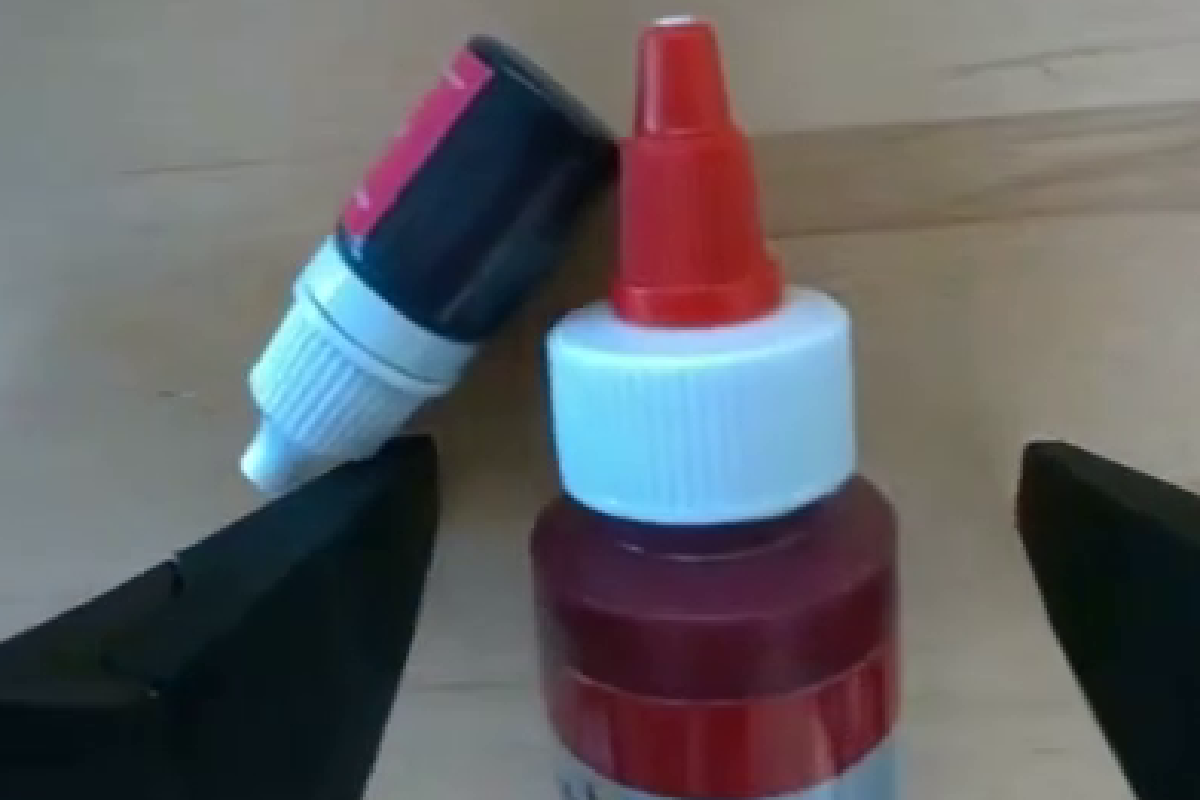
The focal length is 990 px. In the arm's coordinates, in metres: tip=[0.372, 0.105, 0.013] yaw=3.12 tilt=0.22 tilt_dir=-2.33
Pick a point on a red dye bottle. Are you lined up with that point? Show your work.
Red dye bottle: at (712, 572)
Going straight down, the gripper lands at: (732, 477)
Offset right in the image: about -0.008 m
Offset up in the image: about 0.001 m
Image right, in the arm's axes = (cos(yaw), sin(yaw)) = (cos(3.12), sin(3.12)) = (-1.000, 0.022)
Image up, in the arm's axes = (-sin(yaw), cos(yaw)) = (-0.022, -1.000)
Move = offset right * image right + offset up * image up = -0.008 * (-1.000, 0.022) + 0.001 * (-0.022, -1.000) = (0.008, -0.001) m
New position = tip + move = (0.372, 0.105) + (0.008, -0.001) = (0.380, 0.104) m
Distance to move = sqrt(0.008^2 + (-0.001)^2) = 0.008 m
Lined up (within 0.02 m)? 0.008 < 0.02, so yes
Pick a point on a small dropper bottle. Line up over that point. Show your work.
Small dropper bottle: at (438, 233)
Going straight down, the gripper lands at: (732, 477)
Offset right in the image: about -0.030 m
Offset up in the image: about 0.028 m
Image right, in the arm's axes = (cos(yaw), sin(yaw)) = (cos(3.12), sin(3.12)) = (-1.000, 0.022)
Image up, in the arm's axes = (-sin(yaw), cos(yaw)) = (-0.022, -1.000)
Move = offset right * image right + offset up * image up = -0.030 * (-1.000, 0.022) + 0.028 * (-0.022, -1.000) = (0.029, -0.029) m
New position = tip + move = (0.372, 0.105) + (0.029, -0.029) = (0.401, 0.076) m
Distance to move = sqrt(0.029^2 + (-0.029)^2) = 0.041 m
Lined up to begin with (within 0.02 m)? 0.041 >= 0.02, so no
